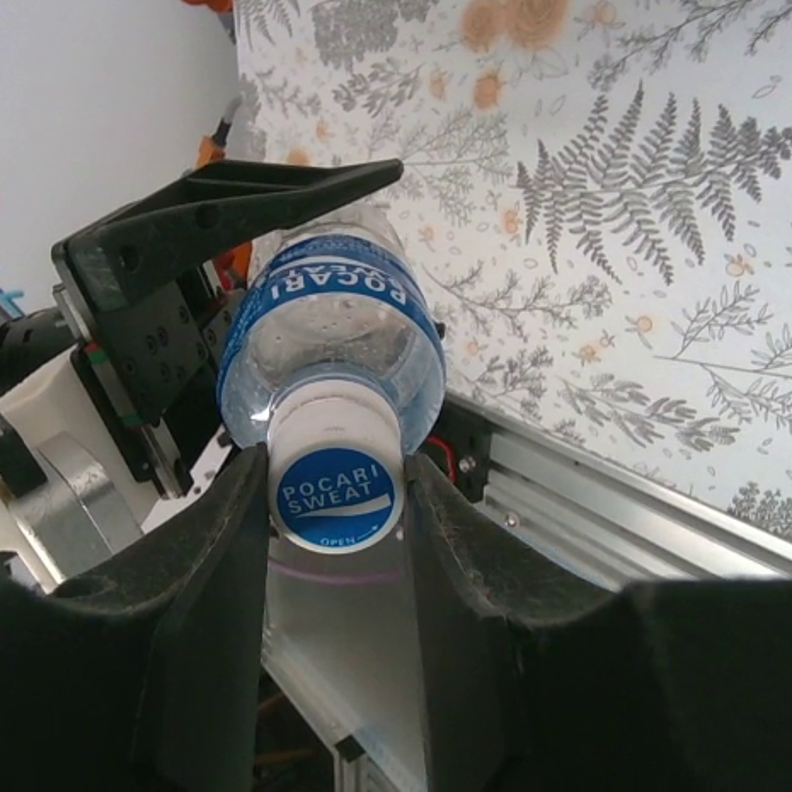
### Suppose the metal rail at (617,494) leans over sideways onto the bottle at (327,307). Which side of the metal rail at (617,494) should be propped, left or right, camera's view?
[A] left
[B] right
A

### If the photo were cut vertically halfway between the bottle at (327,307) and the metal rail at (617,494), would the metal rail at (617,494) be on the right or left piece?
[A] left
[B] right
B

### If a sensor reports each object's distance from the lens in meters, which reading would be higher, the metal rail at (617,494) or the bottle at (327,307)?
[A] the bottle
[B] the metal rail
B

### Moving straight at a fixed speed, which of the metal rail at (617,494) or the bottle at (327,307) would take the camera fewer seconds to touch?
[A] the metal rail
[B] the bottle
B

